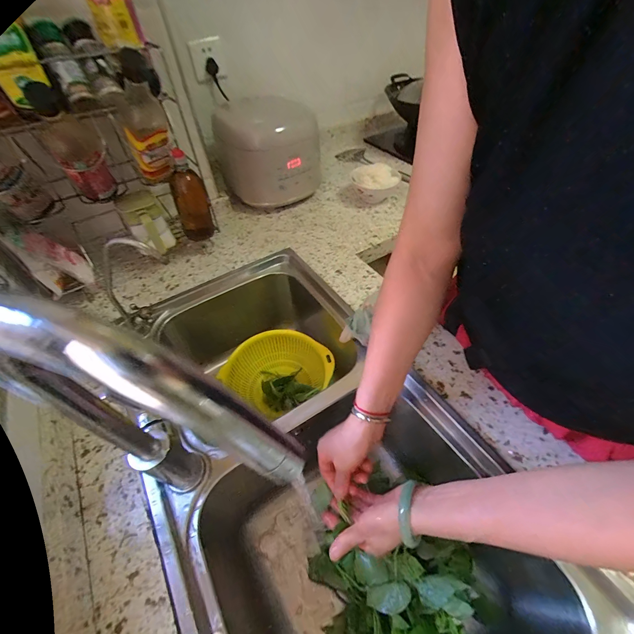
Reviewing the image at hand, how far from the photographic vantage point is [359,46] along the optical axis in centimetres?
108.4

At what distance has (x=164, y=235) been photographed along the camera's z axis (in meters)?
0.629

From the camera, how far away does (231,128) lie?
27.13 inches

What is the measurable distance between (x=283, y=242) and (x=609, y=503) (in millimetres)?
653

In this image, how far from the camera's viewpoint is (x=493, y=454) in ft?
1.317

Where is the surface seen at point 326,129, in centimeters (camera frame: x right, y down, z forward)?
(3.5, -65.9, 106.5)

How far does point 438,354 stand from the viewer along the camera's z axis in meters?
0.501

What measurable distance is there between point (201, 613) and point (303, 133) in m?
0.850

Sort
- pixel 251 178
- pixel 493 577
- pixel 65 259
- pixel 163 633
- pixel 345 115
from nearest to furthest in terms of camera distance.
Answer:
1. pixel 163 633
2. pixel 493 577
3. pixel 65 259
4. pixel 251 178
5. pixel 345 115

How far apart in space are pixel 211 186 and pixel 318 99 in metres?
0.550

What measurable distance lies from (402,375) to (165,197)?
646 millimetres

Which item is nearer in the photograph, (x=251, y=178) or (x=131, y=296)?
(x=131, y=296)

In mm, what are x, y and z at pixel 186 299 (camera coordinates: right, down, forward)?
(-259, -35, 603)

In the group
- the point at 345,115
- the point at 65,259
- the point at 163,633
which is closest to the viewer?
the point at 163,633

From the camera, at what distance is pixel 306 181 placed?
0.787m

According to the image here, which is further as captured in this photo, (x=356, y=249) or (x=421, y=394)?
(x=356, y=249)

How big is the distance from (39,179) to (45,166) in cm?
3.6

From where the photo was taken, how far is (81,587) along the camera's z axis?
0.315m

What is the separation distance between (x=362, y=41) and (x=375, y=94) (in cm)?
16.5

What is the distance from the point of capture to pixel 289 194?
0.774 meters

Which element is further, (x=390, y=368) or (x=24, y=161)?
(x=24, y=161)

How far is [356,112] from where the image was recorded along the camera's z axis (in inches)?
44.57

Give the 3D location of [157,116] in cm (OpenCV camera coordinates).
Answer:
(-28.9, -36.3, 54.9)
